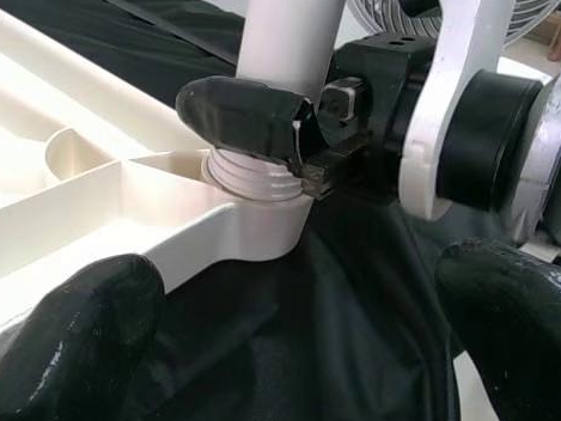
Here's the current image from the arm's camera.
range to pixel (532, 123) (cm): 13.6
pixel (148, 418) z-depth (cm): 15.0
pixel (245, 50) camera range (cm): 17.6
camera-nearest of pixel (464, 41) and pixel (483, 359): pixel (483, 359)
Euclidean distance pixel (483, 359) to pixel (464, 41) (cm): 9.0
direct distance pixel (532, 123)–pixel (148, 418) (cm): 14.2
